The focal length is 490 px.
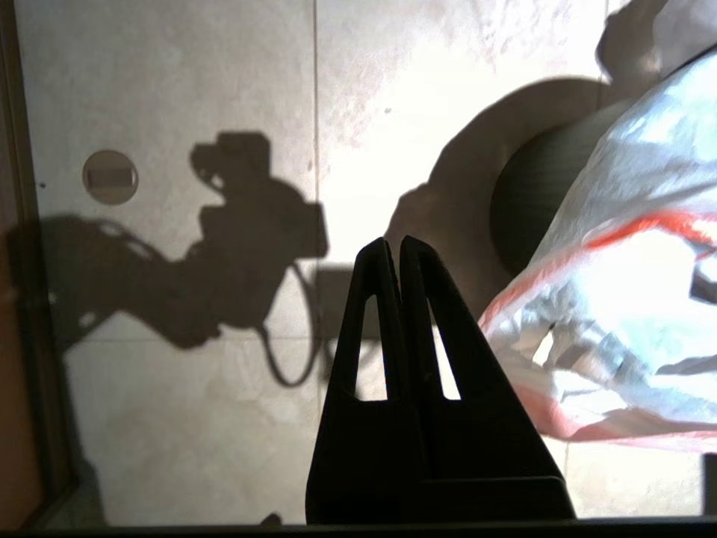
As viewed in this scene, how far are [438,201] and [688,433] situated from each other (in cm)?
32.4

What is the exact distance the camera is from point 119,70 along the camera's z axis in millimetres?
497

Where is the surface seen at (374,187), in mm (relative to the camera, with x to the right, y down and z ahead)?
(17, -89, 533)

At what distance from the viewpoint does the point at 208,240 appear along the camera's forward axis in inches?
21.08

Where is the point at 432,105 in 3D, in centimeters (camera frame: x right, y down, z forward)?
(7.9, -17.6, 52.5)

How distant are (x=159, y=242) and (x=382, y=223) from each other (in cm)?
24.7

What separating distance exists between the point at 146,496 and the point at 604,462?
565 mm

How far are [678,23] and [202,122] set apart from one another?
0.506 m

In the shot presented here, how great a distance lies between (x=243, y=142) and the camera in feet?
1.703

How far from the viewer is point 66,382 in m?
0.556

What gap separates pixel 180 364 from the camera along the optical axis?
1.821ft

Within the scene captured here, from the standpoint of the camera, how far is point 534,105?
0.527 meters

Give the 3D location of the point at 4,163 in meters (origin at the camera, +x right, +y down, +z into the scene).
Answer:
(-0.373, -0.111, 0.503)

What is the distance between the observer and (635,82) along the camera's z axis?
0.526 m

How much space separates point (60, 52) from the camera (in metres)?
0.493

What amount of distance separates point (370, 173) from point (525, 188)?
0.532 ft

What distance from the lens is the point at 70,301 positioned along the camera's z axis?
54.0 cm

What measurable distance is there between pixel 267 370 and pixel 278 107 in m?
0.292
